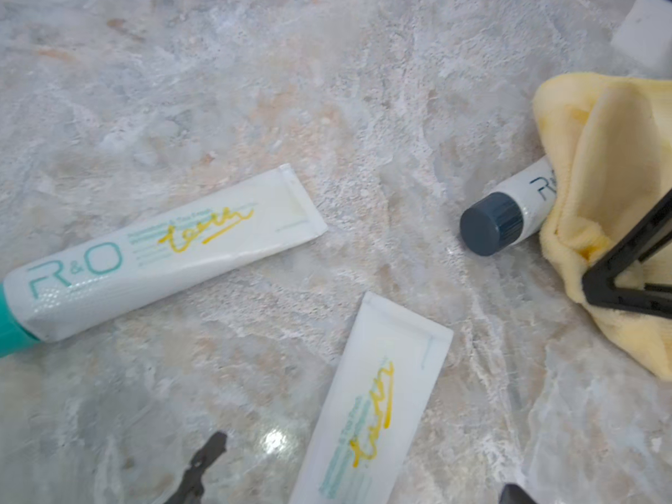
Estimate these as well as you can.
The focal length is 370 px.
In image coordinates where x increases rightward, what sign, negative or positive, does the horizontal displacement from the white toothpaste tube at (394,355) to the yellow scribble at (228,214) have?

negative

If someone at the camera is told to take the rightmost of the two, which do they pick, the white toothpaste tube or the yellow scribble?

the white toothpaste tube

